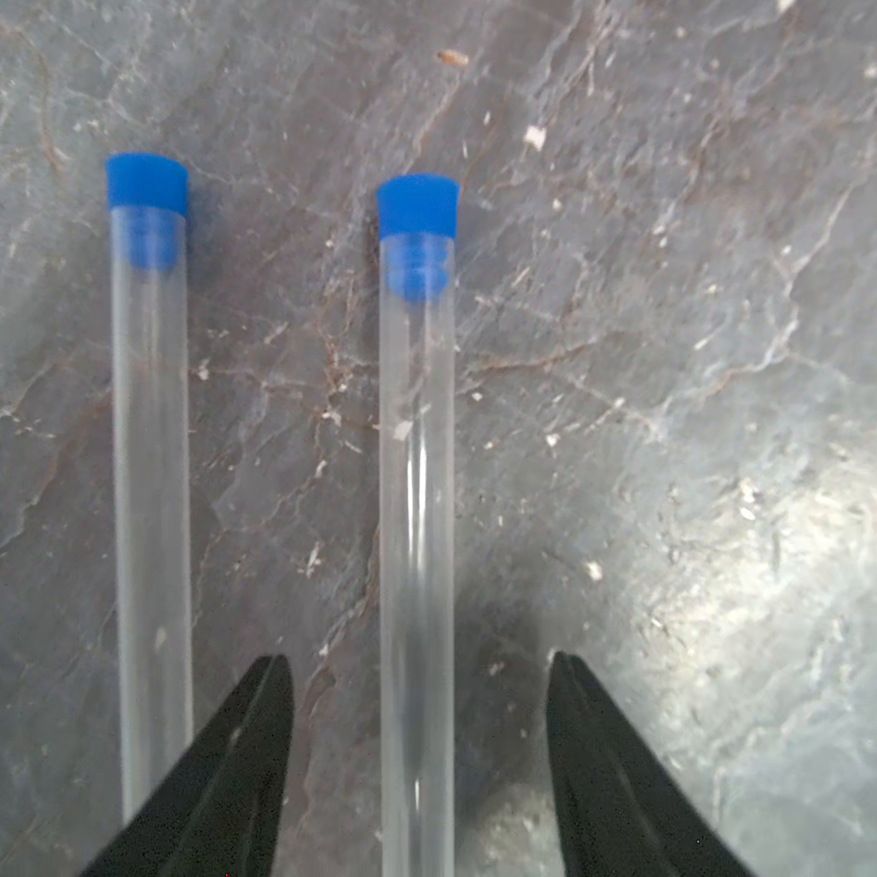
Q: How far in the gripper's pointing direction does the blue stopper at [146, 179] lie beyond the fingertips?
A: 5.6 cm
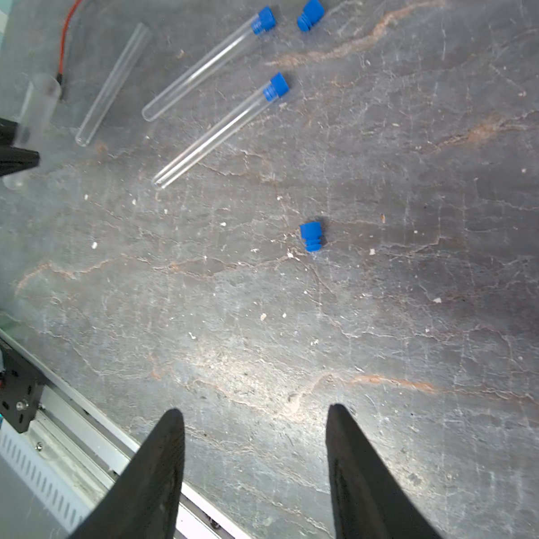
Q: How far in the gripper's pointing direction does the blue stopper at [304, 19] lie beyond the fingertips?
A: 26.0 cm
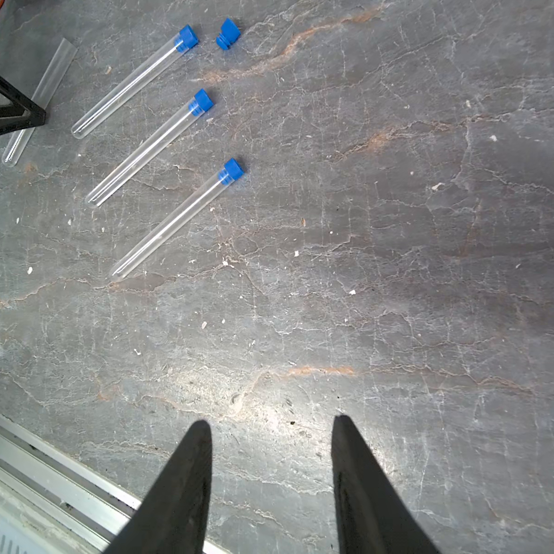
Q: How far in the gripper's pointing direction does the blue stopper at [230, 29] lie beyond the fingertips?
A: 27.8 cm
